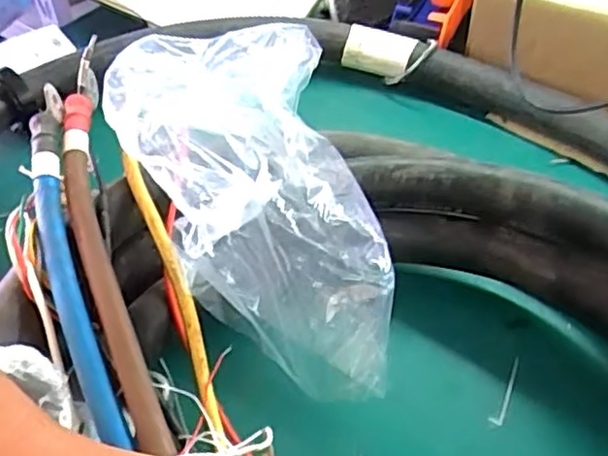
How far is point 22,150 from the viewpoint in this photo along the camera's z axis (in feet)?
2.11

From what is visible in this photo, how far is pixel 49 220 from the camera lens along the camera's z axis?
0.42 meters

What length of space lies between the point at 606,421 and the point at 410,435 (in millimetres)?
128

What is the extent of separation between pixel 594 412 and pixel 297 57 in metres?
0.32

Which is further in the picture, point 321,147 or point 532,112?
point 532,112

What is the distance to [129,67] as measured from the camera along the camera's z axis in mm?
515

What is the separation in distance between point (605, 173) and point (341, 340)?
316 mm

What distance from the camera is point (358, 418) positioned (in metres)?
0.44

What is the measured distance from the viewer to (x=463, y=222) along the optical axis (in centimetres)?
49.1

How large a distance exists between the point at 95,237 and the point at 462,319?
0.874 ft

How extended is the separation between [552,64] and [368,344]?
36.1 cm

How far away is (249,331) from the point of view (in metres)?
0.43

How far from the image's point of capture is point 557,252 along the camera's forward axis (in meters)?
0.46

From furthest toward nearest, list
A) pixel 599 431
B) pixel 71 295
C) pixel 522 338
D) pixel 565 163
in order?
1. pixel 565 163
2. pixel 522 338
3. pixel 599 431
4. pixel 71 295

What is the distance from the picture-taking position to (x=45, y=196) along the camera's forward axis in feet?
1.43

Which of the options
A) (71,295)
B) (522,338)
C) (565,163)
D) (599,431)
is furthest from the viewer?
(565,163)

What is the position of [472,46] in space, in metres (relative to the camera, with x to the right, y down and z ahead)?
(0.170, -0.184, 0.688)

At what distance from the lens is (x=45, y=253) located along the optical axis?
0.41 m

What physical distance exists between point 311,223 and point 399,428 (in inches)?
5.81

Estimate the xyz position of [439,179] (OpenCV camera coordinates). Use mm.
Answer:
(96, -34, 483)

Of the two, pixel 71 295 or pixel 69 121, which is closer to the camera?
pixel 71 295

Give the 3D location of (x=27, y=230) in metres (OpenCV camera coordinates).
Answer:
(-0.179, 0.002, 0.431)
